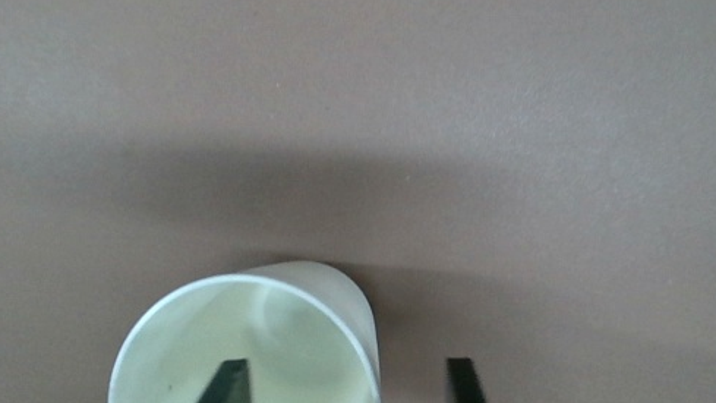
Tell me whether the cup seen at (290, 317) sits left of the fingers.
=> Yes.
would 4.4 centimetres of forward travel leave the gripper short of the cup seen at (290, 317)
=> Yes.
